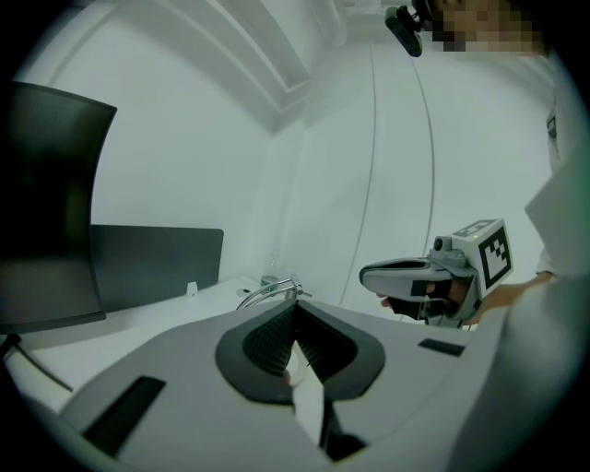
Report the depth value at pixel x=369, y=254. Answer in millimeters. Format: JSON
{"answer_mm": 578}
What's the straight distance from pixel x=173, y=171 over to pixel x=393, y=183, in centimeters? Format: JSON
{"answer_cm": 84.5}
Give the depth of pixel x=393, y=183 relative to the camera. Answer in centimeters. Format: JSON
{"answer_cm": 53.4}
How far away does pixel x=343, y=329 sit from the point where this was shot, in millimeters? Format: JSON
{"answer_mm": 64}
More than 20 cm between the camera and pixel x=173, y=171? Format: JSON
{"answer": true}
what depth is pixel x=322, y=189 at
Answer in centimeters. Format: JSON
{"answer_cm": 67.4}
